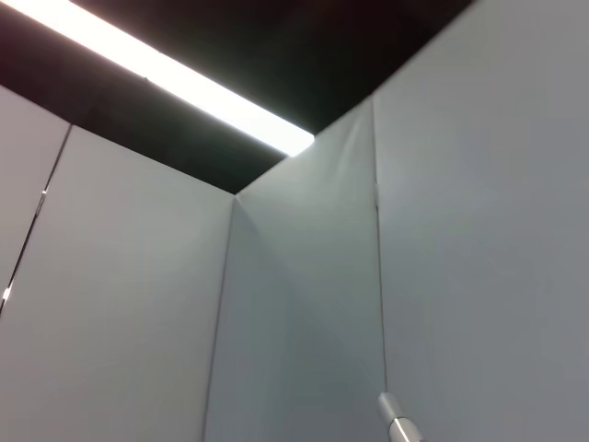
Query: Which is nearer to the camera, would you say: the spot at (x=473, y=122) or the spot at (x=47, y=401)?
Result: The spot at (x=473, y=122)
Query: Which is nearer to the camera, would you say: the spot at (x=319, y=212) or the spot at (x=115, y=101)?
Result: The spot at (x=319, y=212)
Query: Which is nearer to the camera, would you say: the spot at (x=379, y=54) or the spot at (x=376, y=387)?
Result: The spot at (x=376, y=387)
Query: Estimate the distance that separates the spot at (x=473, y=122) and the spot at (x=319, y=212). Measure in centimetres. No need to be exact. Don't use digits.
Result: Thirty-two centimetres
